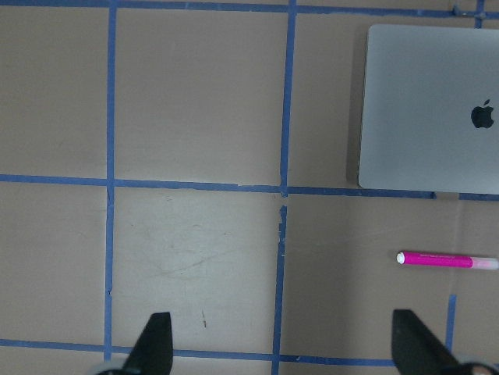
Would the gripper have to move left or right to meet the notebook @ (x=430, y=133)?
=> right
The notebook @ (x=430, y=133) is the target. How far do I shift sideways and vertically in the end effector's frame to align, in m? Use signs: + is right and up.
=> (0.220, 0.094)
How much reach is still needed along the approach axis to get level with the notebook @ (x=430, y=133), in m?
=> 0.329
